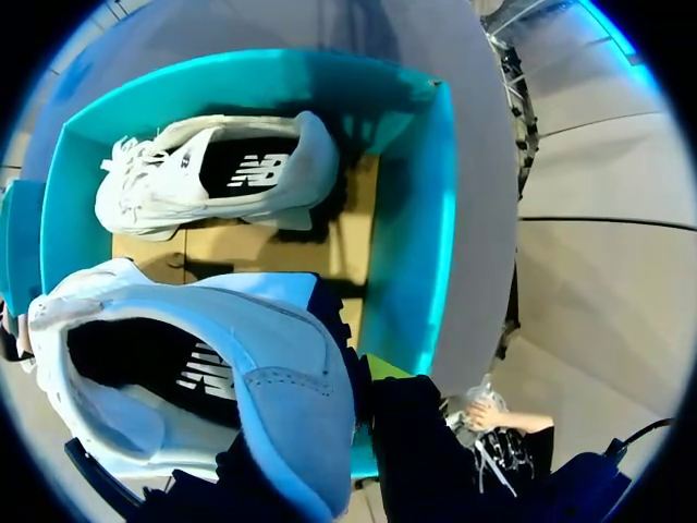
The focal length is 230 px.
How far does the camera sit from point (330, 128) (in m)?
0.184

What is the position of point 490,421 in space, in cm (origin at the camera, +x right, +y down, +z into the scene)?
(49.1, 52.5, 53.8)

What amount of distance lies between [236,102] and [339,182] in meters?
0.134

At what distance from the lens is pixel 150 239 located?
0.197m

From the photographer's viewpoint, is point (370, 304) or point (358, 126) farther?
point (370, 304)

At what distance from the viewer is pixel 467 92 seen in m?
0.245

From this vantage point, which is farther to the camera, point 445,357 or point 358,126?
point 445,357

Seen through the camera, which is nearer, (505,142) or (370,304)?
(370,304)

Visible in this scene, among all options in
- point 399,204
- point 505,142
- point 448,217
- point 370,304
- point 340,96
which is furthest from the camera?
point 505,142

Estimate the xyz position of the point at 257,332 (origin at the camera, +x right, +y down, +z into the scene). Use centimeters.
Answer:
(-3.0, 2.2, 7.0)

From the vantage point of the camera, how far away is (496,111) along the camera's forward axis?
25.6 cm

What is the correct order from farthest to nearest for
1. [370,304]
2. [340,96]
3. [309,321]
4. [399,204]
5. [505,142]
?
[505,142]
[370,304]
[399,204]
[340,96]
[309,321]

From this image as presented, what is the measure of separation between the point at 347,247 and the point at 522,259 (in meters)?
1.246

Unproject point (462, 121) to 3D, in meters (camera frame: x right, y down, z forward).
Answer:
(0.165, -0.208, 0.250)

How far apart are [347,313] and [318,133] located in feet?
0.616

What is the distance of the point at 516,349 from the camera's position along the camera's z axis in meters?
1.097

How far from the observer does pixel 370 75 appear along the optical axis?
0.349ft

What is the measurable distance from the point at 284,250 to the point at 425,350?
0.559 ft

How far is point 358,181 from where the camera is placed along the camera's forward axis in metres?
0.236

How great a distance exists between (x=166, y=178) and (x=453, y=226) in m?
0.190

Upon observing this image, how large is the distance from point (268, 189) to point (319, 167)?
0.250ft

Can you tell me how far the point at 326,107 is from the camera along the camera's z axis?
150 mm

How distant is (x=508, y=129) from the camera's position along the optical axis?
0.263 meters
